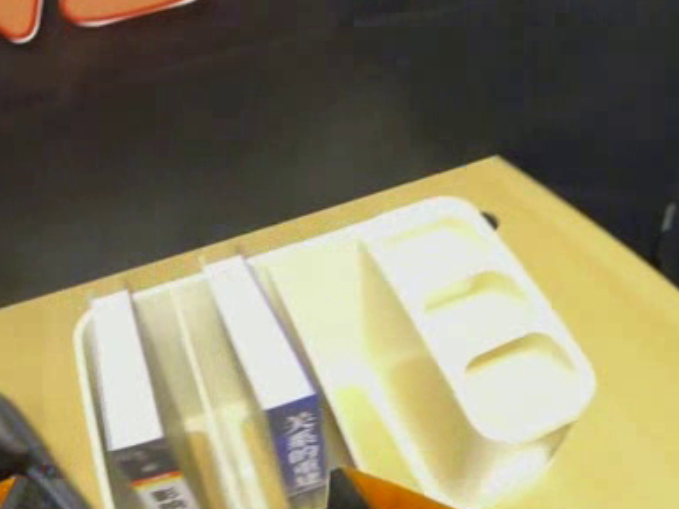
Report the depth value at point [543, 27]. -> ~71.9 centimetres
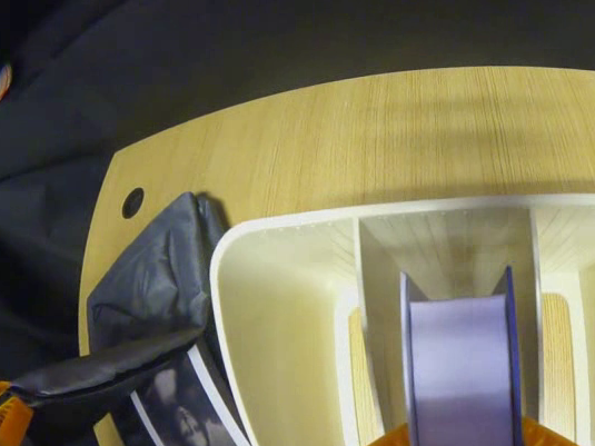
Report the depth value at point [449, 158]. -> ~33.5 centimetres
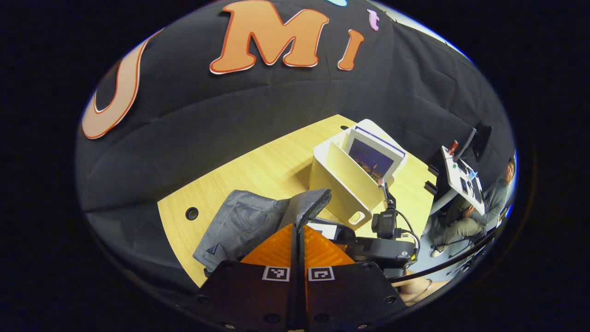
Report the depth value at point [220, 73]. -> ~26.7 centimetres
